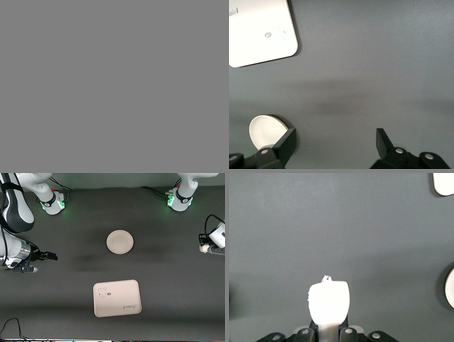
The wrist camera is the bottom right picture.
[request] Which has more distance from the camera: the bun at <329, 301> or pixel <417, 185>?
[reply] Pixel <417, 185>.
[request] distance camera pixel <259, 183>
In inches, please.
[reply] 18.3 inches.
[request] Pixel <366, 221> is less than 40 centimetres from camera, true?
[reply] No.
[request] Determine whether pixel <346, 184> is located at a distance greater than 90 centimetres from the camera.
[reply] No.
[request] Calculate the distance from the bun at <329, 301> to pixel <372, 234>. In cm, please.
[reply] 39.4 centimetres.
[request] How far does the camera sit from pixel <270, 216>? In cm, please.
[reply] 48.3 centimetres.
